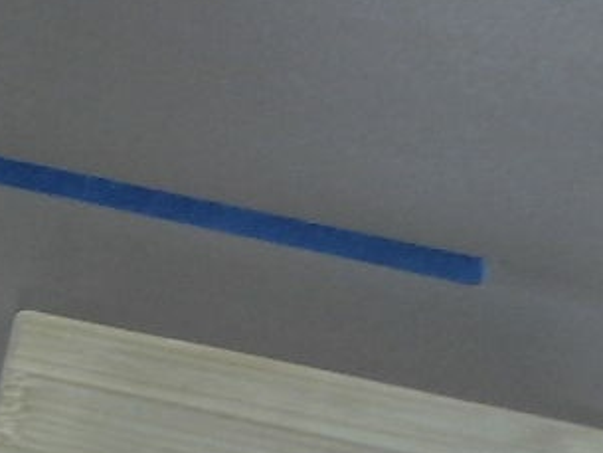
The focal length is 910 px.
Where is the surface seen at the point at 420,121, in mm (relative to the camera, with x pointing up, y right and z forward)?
(36, 41, 321)

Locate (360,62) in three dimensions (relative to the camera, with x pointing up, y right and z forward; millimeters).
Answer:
(58, 21, 323)

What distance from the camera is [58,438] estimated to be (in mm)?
286

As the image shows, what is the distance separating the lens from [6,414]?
0.939 feet

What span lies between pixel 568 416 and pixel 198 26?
0.596 feet

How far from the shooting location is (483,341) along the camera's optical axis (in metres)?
0.31

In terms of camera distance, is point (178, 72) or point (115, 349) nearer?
point (115, 349)

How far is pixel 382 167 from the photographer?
0.32 meters

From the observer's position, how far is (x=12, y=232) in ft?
1.01

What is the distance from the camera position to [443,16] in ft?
1.07

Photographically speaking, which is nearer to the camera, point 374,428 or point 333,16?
point 374,428

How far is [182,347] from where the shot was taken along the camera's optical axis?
0.29m

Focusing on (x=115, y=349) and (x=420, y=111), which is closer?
(x=115, y=349)

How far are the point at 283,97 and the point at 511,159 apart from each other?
0.265 feet

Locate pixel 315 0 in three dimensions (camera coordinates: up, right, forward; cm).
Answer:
(8.0, 0.5, 32.6)

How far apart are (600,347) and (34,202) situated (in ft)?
0.64

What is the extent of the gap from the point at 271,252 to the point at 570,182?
4.09 inches

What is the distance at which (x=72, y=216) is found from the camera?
310 millimetres

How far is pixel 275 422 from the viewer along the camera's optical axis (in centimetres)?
29.0

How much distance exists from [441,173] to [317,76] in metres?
0.06

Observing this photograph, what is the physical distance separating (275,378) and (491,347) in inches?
2.87
